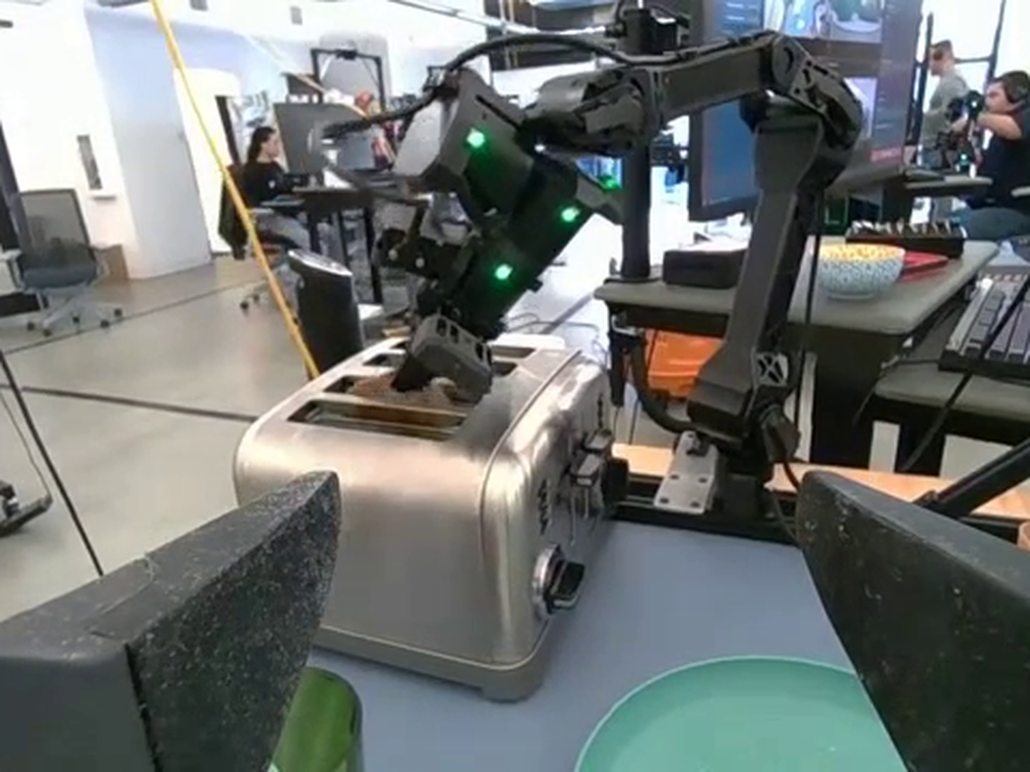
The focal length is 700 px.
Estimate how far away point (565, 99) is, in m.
0.45
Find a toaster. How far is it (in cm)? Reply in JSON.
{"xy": [481, 481], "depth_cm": 45.6}
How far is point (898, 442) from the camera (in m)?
0.85
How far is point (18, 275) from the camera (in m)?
5.14
